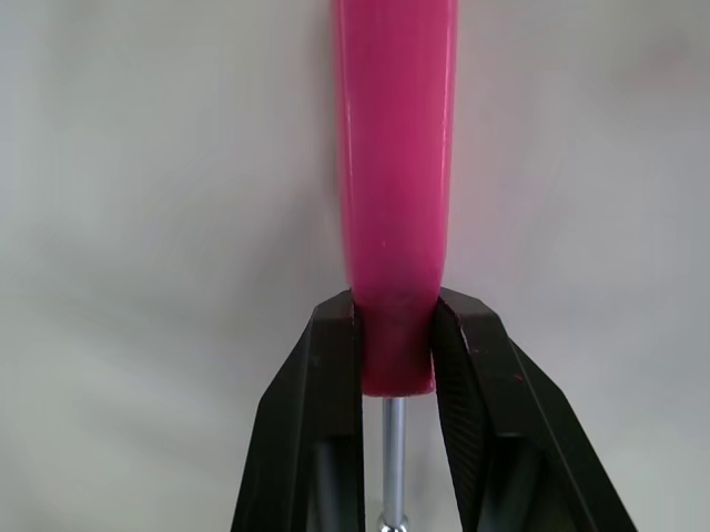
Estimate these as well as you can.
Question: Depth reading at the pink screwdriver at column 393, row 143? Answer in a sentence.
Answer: Measured from the camera, the pink screwdriver at column 393, row 143 is 74 millimetres away.

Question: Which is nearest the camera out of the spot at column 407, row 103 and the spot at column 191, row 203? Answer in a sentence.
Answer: Comparing the spot at column 407, row 103 with the spot at column 191, row 203, the nearer to the camera is the spot at column 407, row 103.

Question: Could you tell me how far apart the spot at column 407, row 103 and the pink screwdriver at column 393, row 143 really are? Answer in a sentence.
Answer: The distance separating the spot at column 407, row 103 and the pink screwdriver at column 393, row 143 is roughly 7 millimetres.

